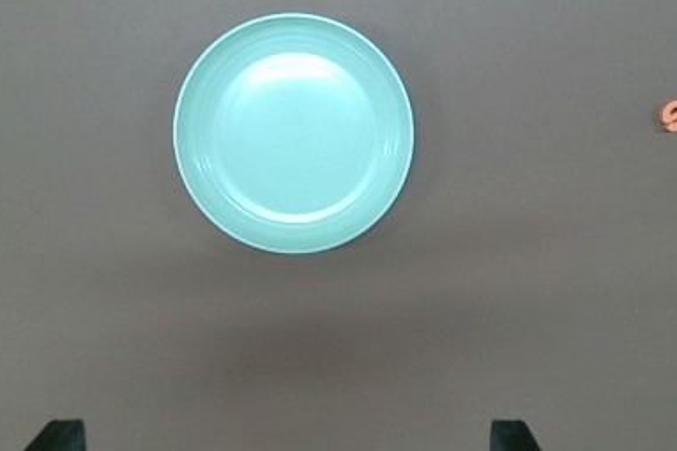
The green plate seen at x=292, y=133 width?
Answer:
Somewhere near 19.8 cm.
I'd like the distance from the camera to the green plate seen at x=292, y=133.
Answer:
About 58.0 cm from the camera.
